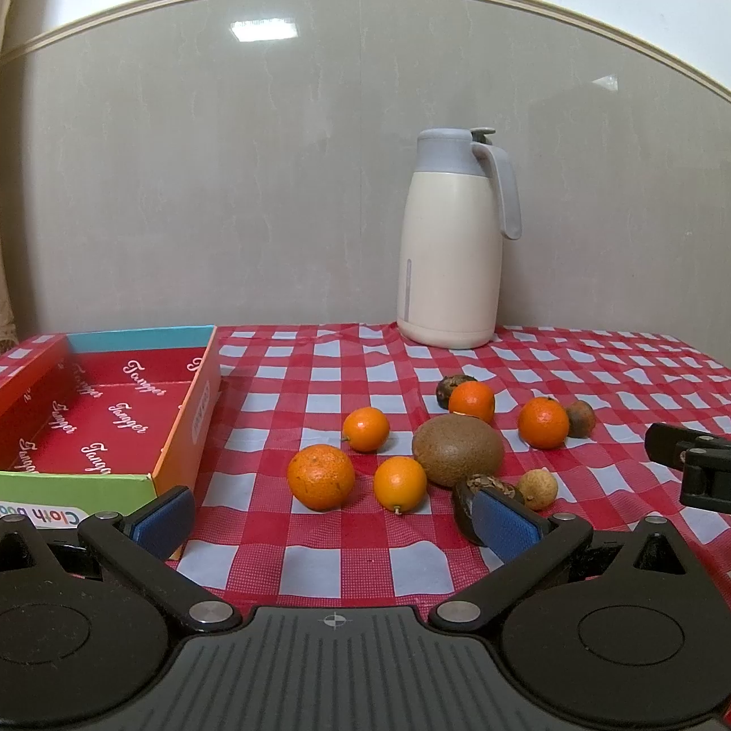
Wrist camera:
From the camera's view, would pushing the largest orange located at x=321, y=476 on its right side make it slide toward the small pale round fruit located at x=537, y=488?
no
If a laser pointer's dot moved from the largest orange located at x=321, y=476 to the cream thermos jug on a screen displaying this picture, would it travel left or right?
right
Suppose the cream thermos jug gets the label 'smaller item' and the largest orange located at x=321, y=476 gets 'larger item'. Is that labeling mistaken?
yes
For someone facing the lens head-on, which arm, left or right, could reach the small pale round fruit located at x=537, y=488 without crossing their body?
left
